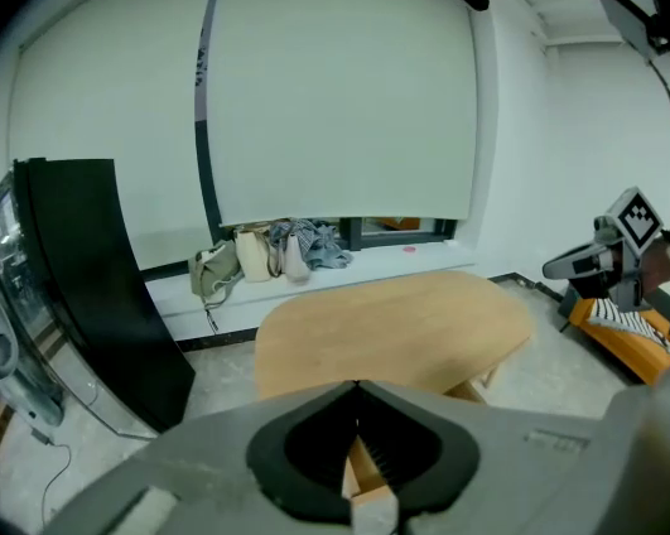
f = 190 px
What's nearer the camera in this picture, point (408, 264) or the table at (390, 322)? table at (390, 322)
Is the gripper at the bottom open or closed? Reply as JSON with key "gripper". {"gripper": "closed"}
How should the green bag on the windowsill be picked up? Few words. Gently, by its strap or top edge.
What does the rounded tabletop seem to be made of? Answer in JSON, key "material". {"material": "wood"}
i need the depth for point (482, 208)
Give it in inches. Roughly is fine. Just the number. 45
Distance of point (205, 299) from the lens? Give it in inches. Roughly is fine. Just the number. 32
